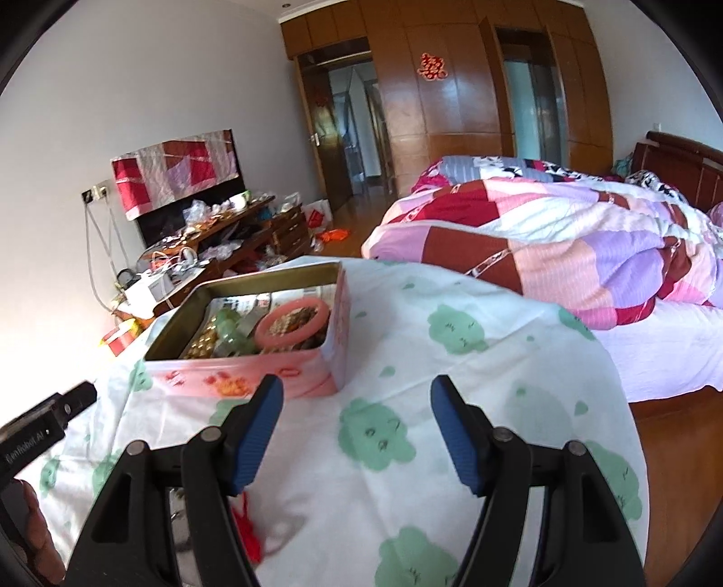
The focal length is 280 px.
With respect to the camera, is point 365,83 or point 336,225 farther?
point 365,83

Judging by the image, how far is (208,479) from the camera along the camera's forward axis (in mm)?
54

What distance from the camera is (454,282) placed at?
0.29 meters

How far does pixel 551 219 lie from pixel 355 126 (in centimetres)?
392.8

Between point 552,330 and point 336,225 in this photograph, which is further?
point 336,225

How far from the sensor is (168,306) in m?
0.97

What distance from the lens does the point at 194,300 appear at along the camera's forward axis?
0.31 m

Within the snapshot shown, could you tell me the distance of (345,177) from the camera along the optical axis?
3423mm

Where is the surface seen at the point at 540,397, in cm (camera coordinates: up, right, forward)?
(-6.2, 13.0, 15.2)

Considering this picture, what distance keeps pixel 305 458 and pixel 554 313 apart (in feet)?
0.80

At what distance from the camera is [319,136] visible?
274.0cm

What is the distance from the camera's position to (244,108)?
172.7cm

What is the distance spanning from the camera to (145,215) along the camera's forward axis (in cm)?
107.9

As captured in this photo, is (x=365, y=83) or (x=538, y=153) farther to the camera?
(x=365, y=83)

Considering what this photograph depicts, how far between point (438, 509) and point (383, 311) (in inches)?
7.73

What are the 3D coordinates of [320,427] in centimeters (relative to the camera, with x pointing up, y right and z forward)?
(-8.5, -2.3, 18.4)

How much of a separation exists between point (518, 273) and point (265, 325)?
393mm

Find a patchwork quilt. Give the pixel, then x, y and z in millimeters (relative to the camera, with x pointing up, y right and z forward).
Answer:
(564, 244), at (120, 396, 396)
